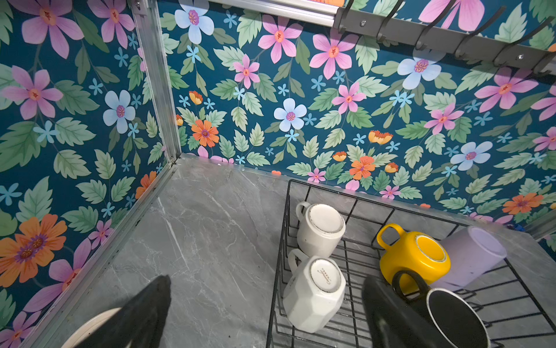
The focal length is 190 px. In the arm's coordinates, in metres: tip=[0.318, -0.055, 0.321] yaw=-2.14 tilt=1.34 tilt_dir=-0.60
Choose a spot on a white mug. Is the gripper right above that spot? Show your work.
White mug: pixel (315, 288)
Going straight down, the gripper lands: below the image
Offset right in the image ≈ 0.099 m
Offset up in the image ≈ 0.073 m
Image right, in the arm's axes = (cos(yaw), sin(yaw)) = (cos(-2.14), sin(-2.14)) = (-0.539, -0.842)
Image up, in the arm's axes = (-sin(yaw), cos(yaw)) = (0.842, -0.539)
Move = offset right × image right + offset up × image up = 0.099 × (-0.539, -0.842) + 0.073 × (0.842, -0.539) = (0.008, -0.123) m
New position = tip + move = (0.318, -0.055) + (0.008, -0.123) = (0.326, -0.178) m
Distance to move = √(0.008² + (-0.123)²) = 0.123 m
Lined up (within 0.02 m)? 0.123 ≥ 0.02, so no
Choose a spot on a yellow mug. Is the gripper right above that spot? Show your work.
Yellow mug: pixel (418, 254)
Going straight down, the gripper lands: below the image
Offset right in the image ≈ 0.305 m
Offset up in the image ≈ 0.138 m
Image right, in the arm's axes = (cos(yaw), sin(yaw)) = (cos(-2.14), sin(-2.14)) = (-0.539, -0.842)
Image up, in the arm's axes = (-sin(yaw), cos(yaw)) = (0.842, -0.539)
Move = offset right × image right + offset up × image up = 0.305 × (-0.539, -0.842) + 0.138 × (0.842, -0.539) = (-0.048, -0.331) m
New position = tip + move = (0.318, -0.055) + (-0.048, -0.331) = (0.270, -0.386) m
Distance to move = √((-0.048)² + (-0.331)²) = 0.334 m
Lined up (within 0.02 m)? 0.334 ≥ 0.02, so no
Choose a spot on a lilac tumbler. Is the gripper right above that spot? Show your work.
Lilac tumbler: pixel (475, 251)
Going straight down, the gripper lands: below the image
Offset right in the image ≈ 0.400 m
Offset up in the image ≈ 0.138 m
Image right, in the arm's axes = (cos(yaw), sin(yaw)) = (cos(-2.14), sin(-2.14)) = (-0.539, -0.842)
Image up, in the arm's axes = (-sin(yaw), cos(yaw)) = (0.842, -0.539)
Move = offset right × image right + offset up × image up = 0.400 × (-0.539, -0.842) + 0.138 × (0.842, -0.539) = (-0.099, -0.411) m
New position = tip + move = (0.318, -0.055) + (-0.099, -0.411) = (0.219, -0.466) m
Distance to move = √((-0.099)² + (-0.411)²) = 0.423 m
Lined up (within 0.02 m)? 0.423 ≥ 0.02, so no
